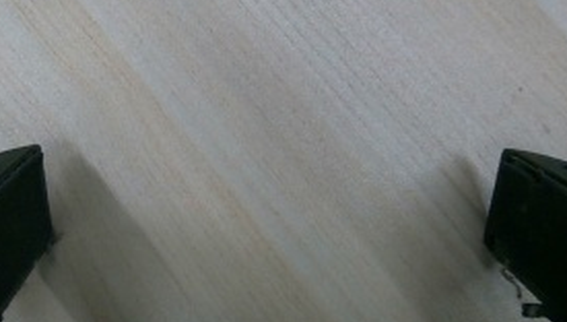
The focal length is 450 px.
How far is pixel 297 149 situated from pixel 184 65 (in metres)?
0.032

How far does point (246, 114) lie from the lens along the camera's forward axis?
0.335ft

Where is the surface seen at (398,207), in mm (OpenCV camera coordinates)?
(25, 10, 105)

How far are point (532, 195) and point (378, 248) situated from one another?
0.113ft

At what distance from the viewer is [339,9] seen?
10.5cm

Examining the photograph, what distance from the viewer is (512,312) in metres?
0.107

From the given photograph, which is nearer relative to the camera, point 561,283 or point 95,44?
point 561,283

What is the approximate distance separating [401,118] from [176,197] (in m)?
0.054

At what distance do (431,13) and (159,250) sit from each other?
8.3 cm

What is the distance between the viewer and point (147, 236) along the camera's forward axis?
0.323 feet

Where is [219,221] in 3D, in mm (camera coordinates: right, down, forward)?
(-14, 14, 100)

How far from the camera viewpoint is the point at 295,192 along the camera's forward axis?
0.337 feet

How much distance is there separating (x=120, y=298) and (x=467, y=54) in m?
0.096

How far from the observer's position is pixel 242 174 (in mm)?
101

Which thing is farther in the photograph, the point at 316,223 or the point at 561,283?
the point at 316,223

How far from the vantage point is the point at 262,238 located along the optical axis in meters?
0.101

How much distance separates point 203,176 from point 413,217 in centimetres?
4.8

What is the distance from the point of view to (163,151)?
0.100 metres

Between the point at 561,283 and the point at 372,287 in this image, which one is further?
the point at 372,287

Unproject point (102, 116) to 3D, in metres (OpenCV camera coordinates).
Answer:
(-0.042, -0.010, 0.098)

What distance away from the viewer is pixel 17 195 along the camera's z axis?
7.0 centimetres
